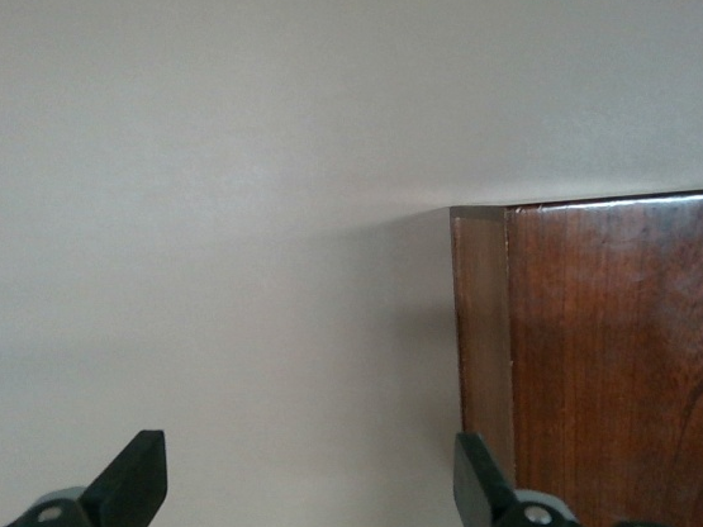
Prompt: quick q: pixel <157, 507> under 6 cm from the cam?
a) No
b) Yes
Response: a

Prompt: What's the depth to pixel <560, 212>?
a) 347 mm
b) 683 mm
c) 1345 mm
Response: a

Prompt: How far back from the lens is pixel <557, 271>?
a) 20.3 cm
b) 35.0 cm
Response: b

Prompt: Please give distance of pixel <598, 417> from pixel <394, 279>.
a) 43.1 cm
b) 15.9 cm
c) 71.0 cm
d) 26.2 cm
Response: d

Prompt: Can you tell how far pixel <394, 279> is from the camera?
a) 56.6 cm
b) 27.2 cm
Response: a

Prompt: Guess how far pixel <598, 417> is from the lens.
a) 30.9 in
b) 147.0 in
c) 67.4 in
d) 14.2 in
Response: d

